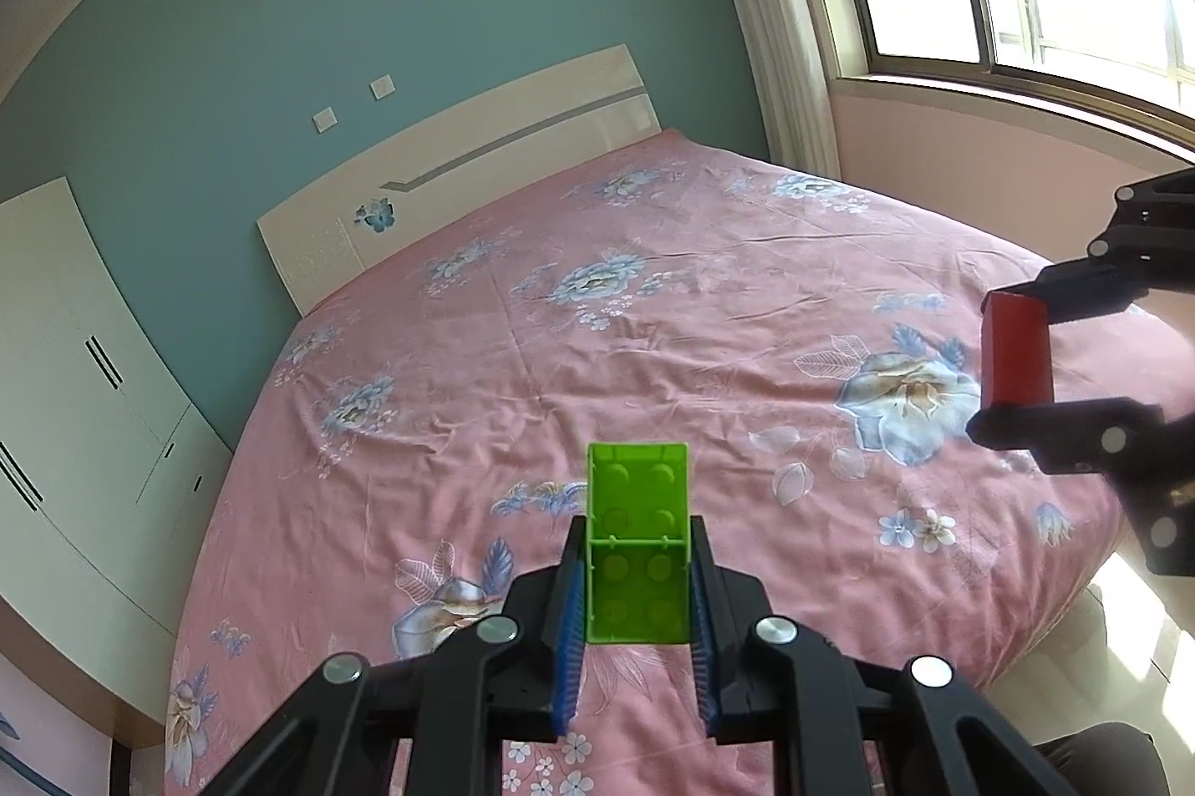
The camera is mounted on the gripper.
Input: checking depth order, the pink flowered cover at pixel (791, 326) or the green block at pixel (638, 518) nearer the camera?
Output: the green block
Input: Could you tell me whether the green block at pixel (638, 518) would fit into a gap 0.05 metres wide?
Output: yes
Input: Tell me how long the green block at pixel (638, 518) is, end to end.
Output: 4.3 centimetres
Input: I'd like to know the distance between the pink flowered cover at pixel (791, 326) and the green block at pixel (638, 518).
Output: 70.8 centimetres
